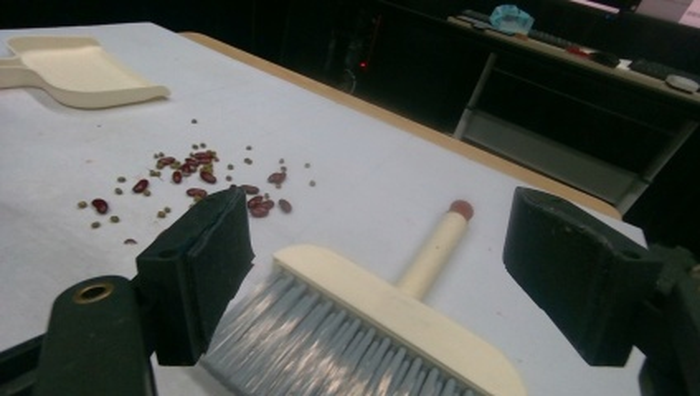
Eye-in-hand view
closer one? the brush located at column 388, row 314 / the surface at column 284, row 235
Should be the brush located at column 388, row 314.
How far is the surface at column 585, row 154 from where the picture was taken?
151.5cm from the camera.
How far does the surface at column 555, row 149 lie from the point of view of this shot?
The depth is 156.5cm.
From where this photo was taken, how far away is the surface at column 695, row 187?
Close to 134.6cm.
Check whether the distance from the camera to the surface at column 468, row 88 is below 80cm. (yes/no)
no
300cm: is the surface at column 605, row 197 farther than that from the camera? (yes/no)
no
